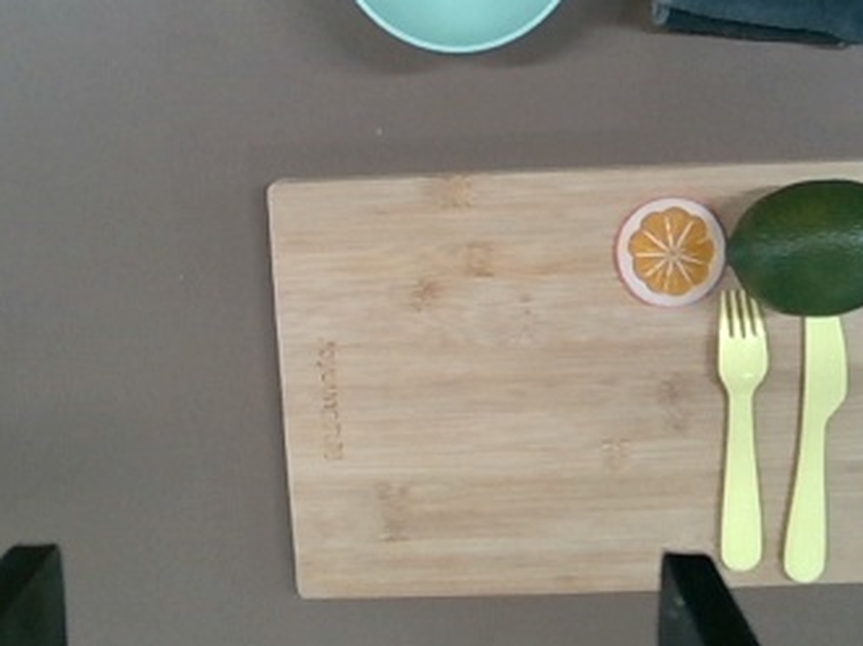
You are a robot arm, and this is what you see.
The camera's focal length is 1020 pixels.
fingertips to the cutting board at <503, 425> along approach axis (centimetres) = 38
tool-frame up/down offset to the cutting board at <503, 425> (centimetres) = 10 down
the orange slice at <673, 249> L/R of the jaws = right
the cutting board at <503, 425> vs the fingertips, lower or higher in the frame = higher
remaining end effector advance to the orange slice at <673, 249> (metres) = 0.36
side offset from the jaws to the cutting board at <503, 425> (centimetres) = 5 right
